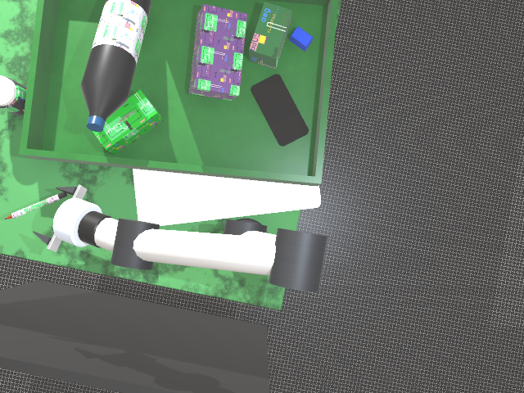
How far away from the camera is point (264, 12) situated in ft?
3.539

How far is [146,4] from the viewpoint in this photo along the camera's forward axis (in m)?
1.093

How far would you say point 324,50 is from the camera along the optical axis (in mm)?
1136

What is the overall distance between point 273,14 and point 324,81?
6.61 inches

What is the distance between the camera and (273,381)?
1859mm

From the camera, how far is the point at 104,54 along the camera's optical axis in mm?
1002

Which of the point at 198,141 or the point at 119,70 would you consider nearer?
the point at 119,70

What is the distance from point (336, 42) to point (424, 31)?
1.029 feet

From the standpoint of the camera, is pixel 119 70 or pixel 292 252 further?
pixel 119 70

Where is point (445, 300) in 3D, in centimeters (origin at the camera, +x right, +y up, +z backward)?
(63.6, -35.8, -187.3)

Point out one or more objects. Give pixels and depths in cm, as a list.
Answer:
- phone [279,110]: 113.8 cm

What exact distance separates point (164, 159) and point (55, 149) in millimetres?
233

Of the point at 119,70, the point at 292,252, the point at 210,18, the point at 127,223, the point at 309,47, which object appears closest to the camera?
the point at 292,252

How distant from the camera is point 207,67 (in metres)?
1.072

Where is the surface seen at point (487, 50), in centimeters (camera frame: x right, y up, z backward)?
(79.8, 51.7, -191.6)

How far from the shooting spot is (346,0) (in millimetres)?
1925

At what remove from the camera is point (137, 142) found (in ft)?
3.752

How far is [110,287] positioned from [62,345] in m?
0.707
